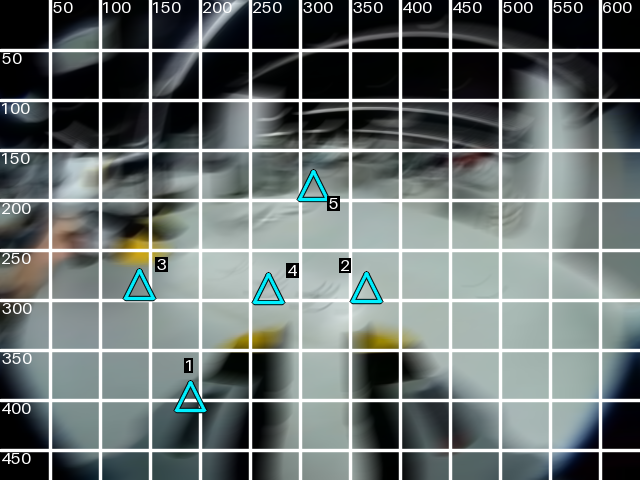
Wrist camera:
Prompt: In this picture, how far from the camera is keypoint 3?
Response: 7.7in

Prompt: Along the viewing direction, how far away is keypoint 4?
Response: 7.4in

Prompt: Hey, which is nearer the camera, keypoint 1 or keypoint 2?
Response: keypoint 1

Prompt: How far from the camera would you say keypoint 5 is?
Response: 111.1in

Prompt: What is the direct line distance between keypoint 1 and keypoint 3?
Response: 9.2in

